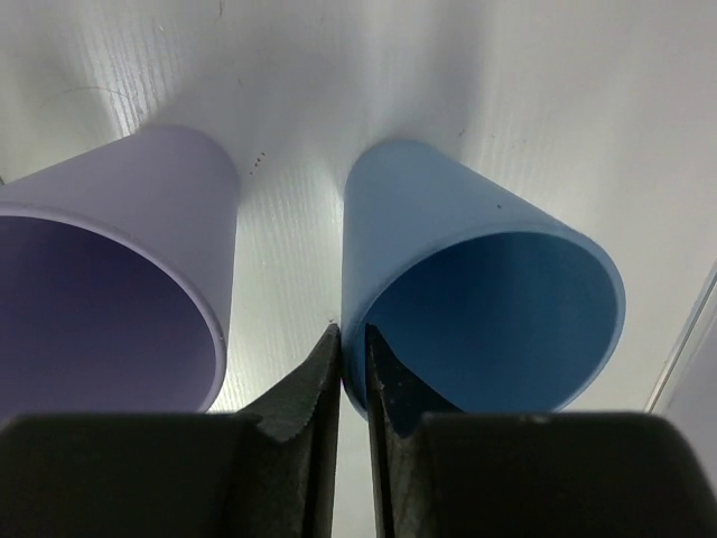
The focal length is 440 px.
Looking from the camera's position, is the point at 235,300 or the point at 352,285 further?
the point at 235,300

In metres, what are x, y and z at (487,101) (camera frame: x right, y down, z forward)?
(0.066, -0.085, 0.219)

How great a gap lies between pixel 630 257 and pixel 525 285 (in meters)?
0.155

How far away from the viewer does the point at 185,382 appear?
0.484ft

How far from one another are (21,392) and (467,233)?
146 millimetres

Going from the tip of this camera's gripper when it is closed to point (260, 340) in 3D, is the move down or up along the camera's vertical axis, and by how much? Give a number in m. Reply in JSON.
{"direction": "down", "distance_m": 0.025}

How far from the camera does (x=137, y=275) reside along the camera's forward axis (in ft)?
0.644

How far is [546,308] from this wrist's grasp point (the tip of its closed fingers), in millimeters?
73

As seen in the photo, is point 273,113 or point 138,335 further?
point 273,113

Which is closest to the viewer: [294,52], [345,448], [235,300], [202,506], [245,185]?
[202,506]

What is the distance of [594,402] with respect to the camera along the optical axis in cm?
35.8

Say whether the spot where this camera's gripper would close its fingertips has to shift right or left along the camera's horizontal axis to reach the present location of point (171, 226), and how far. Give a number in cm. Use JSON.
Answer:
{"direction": "left", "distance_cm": 4.9}

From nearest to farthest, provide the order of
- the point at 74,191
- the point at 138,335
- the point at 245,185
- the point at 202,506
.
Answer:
the point at 202,506 → the point at 74,191 → the point at 138,335 → the point at 245,185

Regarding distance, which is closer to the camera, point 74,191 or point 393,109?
point 74,191

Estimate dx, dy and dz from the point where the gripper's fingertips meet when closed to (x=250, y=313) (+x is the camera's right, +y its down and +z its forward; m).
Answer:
(-0.065, 0.006, 0.126)

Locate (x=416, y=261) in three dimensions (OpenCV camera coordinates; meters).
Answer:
(0.015, -0.002, 0.109)

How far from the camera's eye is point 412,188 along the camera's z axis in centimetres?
15.1

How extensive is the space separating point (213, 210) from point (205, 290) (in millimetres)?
52

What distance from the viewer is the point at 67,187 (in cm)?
11.1

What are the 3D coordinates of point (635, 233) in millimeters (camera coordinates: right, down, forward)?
(174, -23, 271)

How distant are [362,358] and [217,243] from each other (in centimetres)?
6.2

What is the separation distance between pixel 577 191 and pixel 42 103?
11.00 inches

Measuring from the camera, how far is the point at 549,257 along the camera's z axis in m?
0.158

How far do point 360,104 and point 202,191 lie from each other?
9.5 centimetres

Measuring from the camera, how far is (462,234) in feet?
0.361

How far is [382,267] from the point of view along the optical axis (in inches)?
4.54

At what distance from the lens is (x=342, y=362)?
130 millimetres
